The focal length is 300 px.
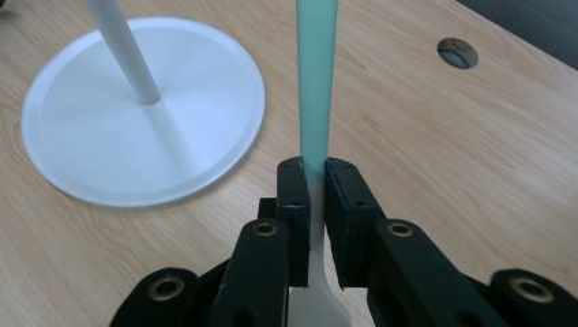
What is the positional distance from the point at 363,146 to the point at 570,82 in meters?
0.277

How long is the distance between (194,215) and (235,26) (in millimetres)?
219

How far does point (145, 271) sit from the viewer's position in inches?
8.52

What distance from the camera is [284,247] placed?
0.209 feet

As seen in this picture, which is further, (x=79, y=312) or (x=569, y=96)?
(x=569, y=96)

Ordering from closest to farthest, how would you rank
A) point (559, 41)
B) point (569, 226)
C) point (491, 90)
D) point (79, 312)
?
point (79, 312) < point (569, 226) < point (491, 90) < point (559, 41)

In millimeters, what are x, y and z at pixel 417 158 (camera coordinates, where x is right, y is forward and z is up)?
(122, 279, 4)

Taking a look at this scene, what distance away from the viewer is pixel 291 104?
0.293m

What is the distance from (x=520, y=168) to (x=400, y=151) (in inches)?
4.73

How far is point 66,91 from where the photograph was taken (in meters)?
0.264

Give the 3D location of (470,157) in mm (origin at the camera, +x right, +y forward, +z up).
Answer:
(177, 286, 6)

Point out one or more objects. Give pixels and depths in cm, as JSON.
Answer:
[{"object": "pale green utensil", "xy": [316, 82], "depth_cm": 8.4}]

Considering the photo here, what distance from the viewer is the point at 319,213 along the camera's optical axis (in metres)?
0.117

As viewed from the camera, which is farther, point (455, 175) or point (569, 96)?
point (569, 96)

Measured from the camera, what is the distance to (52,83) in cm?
26.7

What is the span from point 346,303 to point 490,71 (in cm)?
30.7

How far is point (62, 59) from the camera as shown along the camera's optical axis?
11.02 inches

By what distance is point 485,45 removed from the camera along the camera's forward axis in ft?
1.174
